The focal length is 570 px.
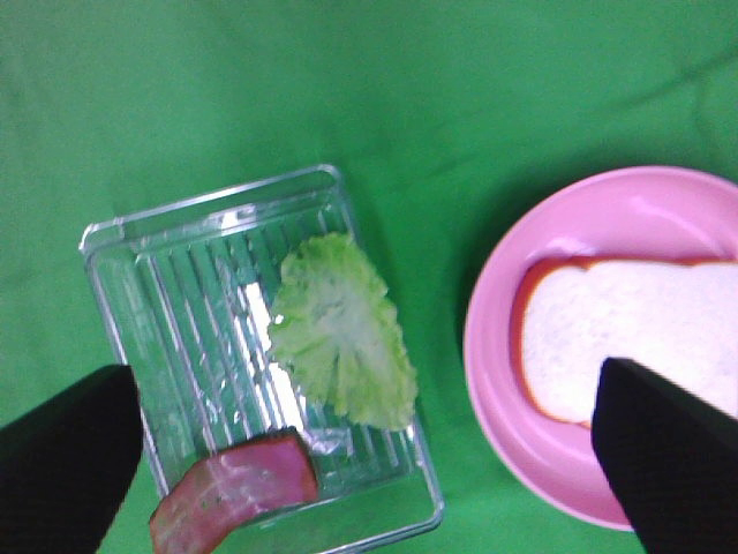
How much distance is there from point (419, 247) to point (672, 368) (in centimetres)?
15.6

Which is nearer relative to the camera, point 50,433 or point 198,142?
point 50,433

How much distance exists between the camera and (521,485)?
0.342 metres

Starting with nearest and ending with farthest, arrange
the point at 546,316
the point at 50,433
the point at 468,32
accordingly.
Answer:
the point at 50,433, the point at 546,316, the point at 468,32

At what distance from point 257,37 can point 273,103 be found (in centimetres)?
3.9

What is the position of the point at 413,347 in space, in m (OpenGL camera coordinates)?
(0.028, -0.057, -0.337)

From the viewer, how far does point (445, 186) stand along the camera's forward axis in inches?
13.30

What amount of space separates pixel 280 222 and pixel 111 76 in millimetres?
126

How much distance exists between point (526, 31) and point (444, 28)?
49 millimetres

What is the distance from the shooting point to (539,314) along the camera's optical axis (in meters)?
0.318

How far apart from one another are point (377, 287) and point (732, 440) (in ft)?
0.631

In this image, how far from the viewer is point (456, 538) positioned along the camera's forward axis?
0.341 m

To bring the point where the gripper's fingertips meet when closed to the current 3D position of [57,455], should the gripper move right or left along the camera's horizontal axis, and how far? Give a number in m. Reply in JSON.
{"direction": "left", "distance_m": 0.049}

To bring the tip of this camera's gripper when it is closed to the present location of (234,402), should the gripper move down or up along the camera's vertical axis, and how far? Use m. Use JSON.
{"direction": "down", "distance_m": 0.055}

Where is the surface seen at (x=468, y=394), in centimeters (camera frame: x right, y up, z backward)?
(6.1, -8.5, -33.9)

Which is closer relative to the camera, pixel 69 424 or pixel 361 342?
pixel 69 424

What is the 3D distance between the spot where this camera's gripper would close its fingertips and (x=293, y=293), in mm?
215

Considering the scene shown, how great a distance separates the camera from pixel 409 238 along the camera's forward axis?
0.336 m

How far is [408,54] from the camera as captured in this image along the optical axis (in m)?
0.338

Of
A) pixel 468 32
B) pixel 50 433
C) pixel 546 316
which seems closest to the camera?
pixel 50 433

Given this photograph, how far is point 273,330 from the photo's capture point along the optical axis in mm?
331

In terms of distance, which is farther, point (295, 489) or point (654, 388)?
point (295, 489)

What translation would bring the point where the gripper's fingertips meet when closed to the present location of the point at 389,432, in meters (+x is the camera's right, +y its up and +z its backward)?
(0.013, -0.075, -0.217)

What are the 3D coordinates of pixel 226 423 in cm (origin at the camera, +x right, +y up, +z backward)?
(-8.1, -9.9, -33.0)

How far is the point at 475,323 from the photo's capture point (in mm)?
318

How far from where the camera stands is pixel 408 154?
337 millimetres

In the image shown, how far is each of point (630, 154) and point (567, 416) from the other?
0.159 metres
